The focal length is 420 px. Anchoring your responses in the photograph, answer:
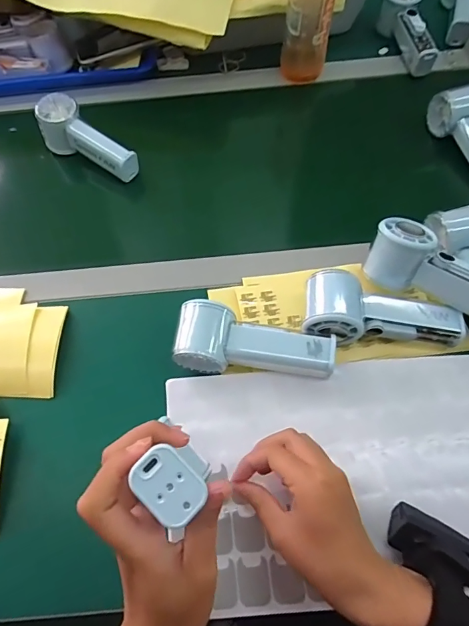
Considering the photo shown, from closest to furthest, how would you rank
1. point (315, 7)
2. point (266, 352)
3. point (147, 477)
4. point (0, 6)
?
point (147, 477) → point (266, 352) → point (315, 7) → point (0, 6)

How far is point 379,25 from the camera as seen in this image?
67.9 centimetres

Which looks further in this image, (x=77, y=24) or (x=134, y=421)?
(x=77, y=24)

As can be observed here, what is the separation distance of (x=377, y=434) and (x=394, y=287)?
159mm

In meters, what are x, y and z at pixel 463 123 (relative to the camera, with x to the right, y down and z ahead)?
(0.293, -0.244, 0.566)

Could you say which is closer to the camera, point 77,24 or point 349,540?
point 349,540

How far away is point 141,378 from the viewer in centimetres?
43.1

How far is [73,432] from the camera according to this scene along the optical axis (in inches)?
16.39

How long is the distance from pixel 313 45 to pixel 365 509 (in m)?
0.583

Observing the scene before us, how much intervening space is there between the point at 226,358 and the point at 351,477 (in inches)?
5.99

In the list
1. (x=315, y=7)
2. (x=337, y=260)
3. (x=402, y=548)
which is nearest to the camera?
(x=402, y=548)

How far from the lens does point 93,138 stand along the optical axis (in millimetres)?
533

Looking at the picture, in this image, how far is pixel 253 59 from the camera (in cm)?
66.9

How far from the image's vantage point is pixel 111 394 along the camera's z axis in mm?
429

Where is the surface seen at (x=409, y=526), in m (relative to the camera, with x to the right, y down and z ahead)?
(0.132, 0.162, 0.331)

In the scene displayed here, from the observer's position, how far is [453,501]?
37.1cm

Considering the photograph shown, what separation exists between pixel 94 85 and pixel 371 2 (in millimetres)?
449

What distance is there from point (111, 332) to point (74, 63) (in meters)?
0.473

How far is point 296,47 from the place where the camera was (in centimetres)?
60.2

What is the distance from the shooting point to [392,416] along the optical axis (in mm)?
393

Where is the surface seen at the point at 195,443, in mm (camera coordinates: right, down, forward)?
(-37, 123, 394)

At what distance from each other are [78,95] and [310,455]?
0.635 m

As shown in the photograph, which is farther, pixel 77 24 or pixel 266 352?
pixel 77 24
